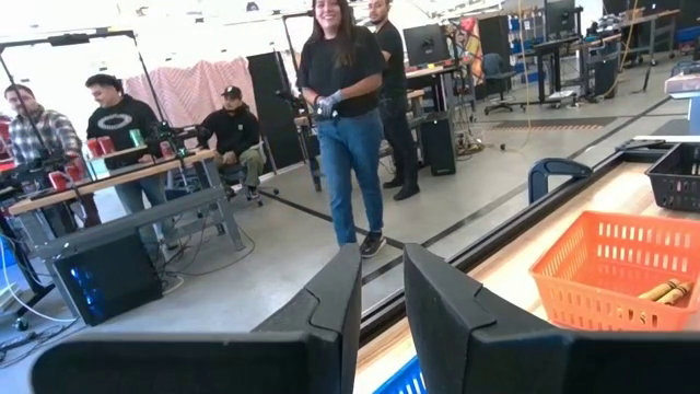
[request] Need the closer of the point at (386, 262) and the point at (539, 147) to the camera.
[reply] the point at (386, 262)
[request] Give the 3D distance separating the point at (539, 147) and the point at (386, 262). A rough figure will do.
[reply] 8 feet
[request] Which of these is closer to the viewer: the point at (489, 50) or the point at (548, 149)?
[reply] the point at (548, 149)
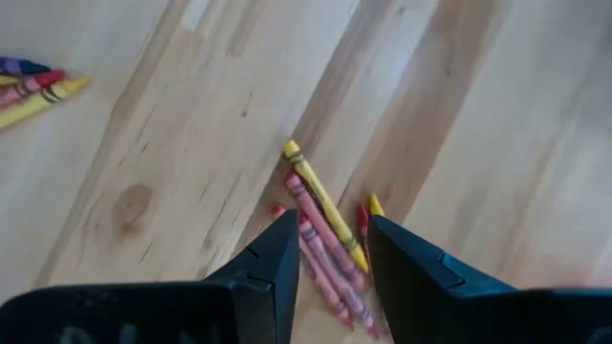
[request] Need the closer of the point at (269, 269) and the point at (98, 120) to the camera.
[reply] the point at (269, 269)
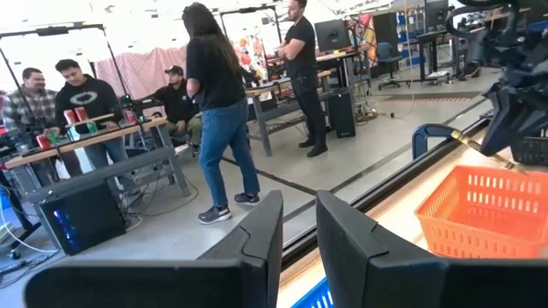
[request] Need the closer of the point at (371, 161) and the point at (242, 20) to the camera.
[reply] the point at (371, 161)
